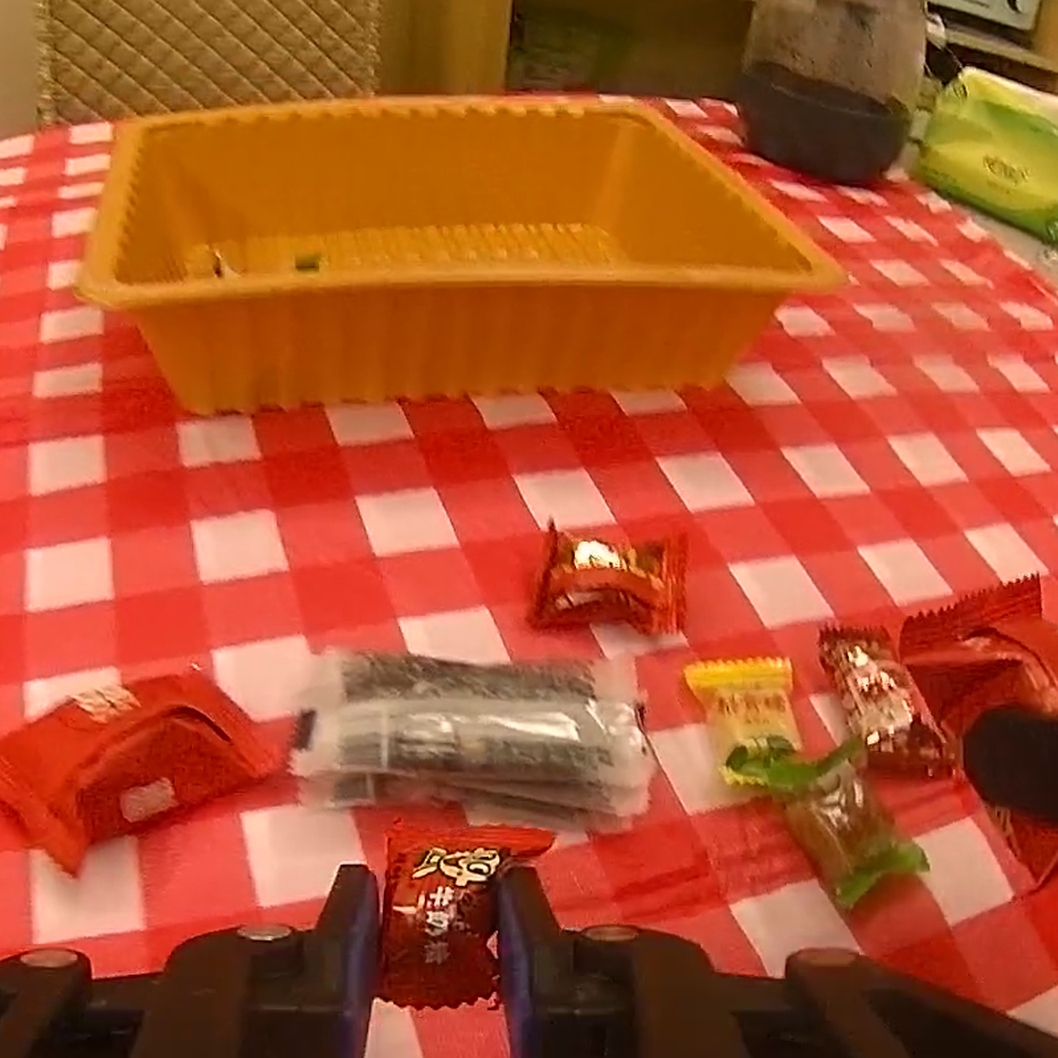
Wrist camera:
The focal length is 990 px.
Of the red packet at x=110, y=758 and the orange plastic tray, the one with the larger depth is the orange plastic tray.
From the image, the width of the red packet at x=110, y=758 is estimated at 0.036 meters.
